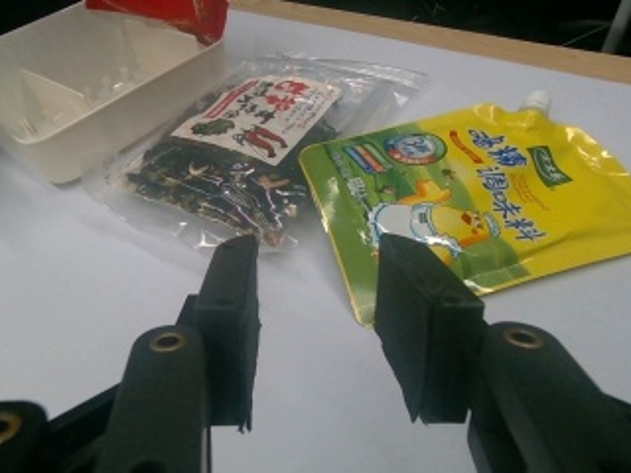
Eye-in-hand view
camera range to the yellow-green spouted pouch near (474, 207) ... 27.2 centimetres
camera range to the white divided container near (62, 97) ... 36.4 centimetres
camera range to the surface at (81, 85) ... 44.4 centimetres
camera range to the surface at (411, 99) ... 39.6 centimetres
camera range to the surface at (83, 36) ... 42.9 centimetres
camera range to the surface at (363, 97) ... 37.5 centimetres
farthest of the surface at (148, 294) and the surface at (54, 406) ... the surface at (148, 294)
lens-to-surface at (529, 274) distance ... 25.1 centimetres
